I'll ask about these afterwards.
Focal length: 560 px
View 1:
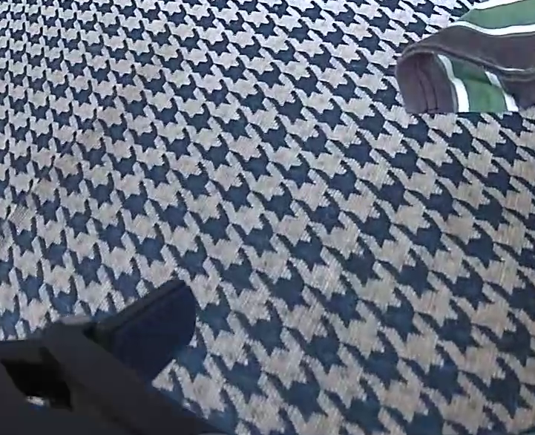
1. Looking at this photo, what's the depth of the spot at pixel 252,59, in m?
approx. 0.345 m
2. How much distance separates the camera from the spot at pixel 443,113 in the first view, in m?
approx. 0.287 m
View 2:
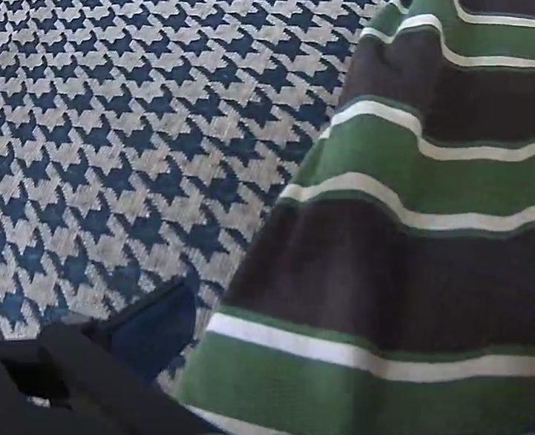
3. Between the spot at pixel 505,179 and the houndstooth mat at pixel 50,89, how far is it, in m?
approx. 0.232 m
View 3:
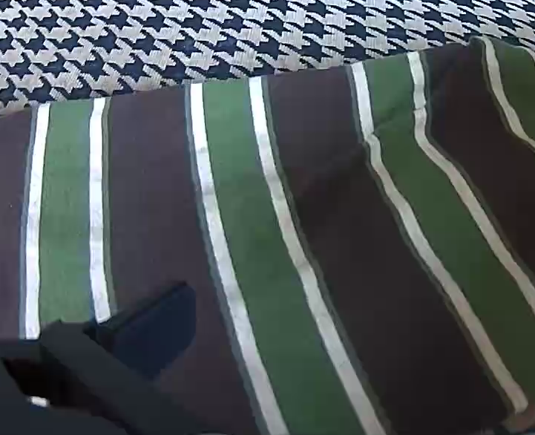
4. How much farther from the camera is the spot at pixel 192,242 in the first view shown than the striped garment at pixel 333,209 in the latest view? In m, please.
0.044 m
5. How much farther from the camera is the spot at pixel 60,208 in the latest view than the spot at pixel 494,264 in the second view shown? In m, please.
0.057 m
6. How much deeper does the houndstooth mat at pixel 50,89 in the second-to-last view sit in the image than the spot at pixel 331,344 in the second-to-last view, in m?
approx. 0.119 m
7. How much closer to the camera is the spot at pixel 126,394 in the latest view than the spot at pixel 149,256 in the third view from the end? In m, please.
0.187 m
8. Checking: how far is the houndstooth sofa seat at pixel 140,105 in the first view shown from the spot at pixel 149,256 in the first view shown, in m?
approx. 0.118 m
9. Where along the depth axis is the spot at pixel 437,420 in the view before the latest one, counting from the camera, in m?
approx. 0.148 m
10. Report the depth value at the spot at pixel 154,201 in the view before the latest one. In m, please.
approx. 0.219 m
